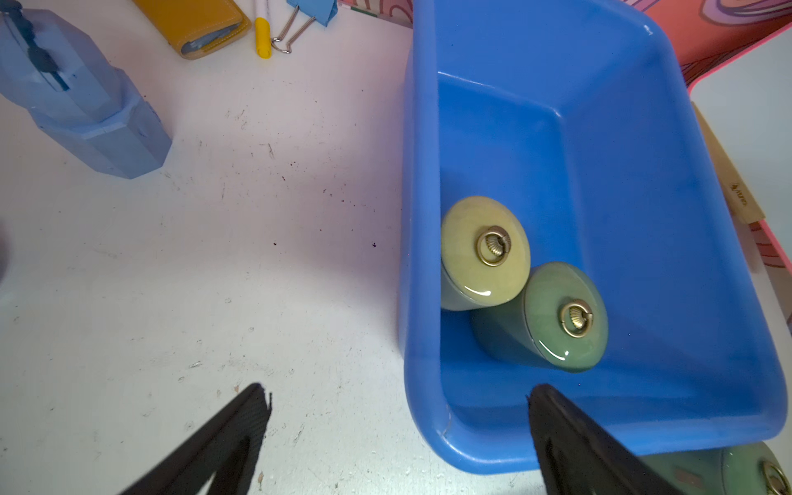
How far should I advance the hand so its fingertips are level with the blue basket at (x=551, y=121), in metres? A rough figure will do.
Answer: 0.37 m.
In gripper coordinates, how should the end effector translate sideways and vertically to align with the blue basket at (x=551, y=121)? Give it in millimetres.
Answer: 224 mm right and 55 mm up.
